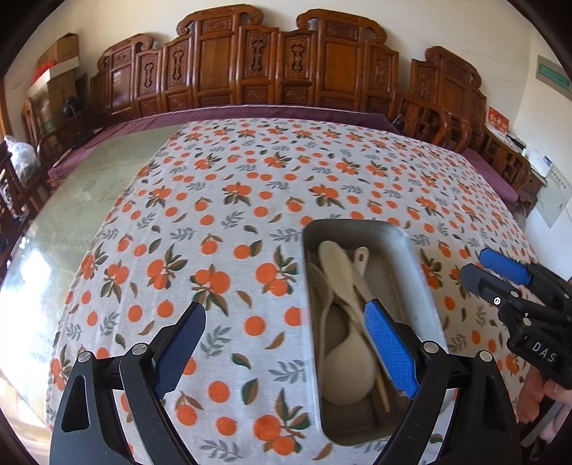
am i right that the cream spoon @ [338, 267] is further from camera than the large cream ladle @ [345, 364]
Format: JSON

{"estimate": true}

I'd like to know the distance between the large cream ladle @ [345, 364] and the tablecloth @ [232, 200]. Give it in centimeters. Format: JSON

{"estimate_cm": 26.7}

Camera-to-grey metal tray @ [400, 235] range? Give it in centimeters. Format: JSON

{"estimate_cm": 22.6}

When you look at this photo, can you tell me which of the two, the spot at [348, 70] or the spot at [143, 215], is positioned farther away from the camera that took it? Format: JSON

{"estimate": "spot at [348, 70]"}

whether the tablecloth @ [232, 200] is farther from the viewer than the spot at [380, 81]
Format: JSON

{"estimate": false}

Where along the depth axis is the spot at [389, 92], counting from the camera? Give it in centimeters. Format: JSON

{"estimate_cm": 95.9}

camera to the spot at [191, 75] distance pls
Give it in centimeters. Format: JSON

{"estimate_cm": 92.0}

